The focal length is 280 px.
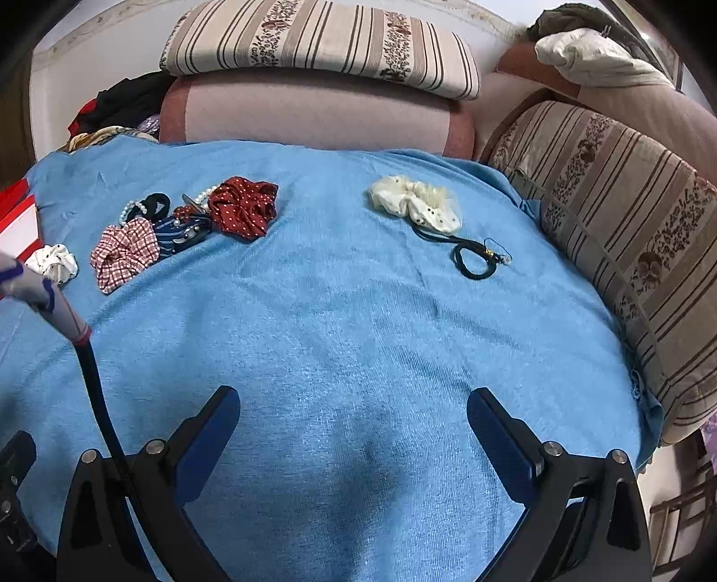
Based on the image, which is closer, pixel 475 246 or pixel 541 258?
pixel 475 246

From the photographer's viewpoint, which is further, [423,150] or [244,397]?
[423,150]

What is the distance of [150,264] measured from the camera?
0.201 meters

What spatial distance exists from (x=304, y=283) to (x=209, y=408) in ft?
0.529

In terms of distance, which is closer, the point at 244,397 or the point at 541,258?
the point at 244,397

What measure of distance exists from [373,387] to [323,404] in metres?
0.037

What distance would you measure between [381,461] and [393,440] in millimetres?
16

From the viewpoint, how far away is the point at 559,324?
10.67 inches

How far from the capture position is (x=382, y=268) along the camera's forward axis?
27.1cm

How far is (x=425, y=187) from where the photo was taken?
0.338m

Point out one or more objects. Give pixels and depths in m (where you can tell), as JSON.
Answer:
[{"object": "blue cloth", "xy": [358, 336], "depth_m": 0.212}, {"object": "cable", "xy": [90, 366]}, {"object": "cream scrunchie", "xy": [416, 204], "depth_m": 0.319}]

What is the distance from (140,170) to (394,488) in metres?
0.571

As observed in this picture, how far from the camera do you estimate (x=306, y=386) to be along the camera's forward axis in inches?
6.94

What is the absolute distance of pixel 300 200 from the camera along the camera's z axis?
1.022 feet

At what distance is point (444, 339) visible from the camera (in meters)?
0.225

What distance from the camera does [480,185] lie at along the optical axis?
19.68 inches

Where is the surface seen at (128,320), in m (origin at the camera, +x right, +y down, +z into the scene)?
(-0.186, 0.009, 0.171)

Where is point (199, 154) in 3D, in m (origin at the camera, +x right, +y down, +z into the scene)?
(-0.287, -0.289, 0.393)
